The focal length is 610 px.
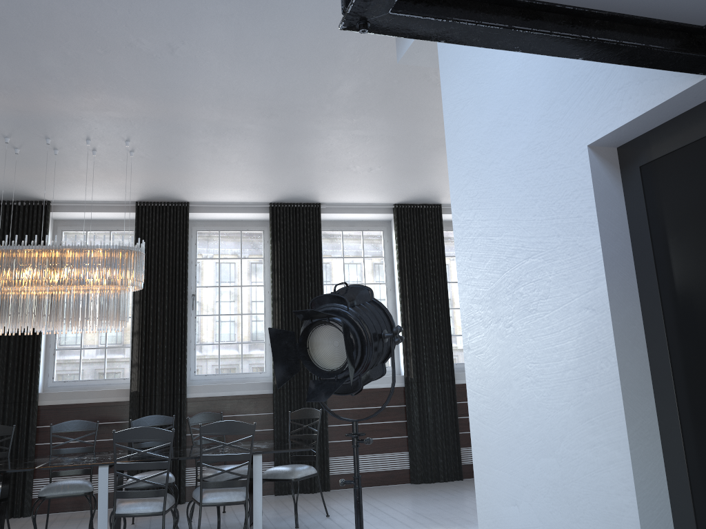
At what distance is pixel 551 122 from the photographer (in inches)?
83.7

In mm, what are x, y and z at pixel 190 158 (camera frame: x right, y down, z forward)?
(-1536, -770, 5781)

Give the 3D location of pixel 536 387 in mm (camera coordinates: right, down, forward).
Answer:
(655, 526, 2179)

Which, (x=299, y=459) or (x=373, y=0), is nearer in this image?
(x=373, y=0)

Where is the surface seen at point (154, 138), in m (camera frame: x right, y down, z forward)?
(-1.71, -0.88, 5.26)

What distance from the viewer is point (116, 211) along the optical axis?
23.1 feet

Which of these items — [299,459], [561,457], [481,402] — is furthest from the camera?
[299,459]

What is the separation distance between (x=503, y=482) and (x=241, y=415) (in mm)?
4894

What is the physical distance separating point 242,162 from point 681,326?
4.77 meters

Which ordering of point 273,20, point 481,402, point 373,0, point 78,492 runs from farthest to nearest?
point 78,492
point 273,20
point 481,402
point 373,0

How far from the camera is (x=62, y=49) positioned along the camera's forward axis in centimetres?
383

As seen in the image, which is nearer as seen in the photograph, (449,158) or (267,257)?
(449,158)

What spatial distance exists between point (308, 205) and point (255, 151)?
181cm

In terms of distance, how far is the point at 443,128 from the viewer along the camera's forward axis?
535 centimetres

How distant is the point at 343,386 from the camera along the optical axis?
2.20 metres

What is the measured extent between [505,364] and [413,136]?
11.2 feet

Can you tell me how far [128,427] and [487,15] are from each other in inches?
250

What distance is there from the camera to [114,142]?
5322mm

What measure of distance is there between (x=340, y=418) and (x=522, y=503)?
0.74 m

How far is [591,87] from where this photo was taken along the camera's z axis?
6.33ft

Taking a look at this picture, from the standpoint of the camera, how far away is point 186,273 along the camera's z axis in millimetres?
6955

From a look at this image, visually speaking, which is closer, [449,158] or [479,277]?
[479,277]

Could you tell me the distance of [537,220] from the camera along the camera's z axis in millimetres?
2196
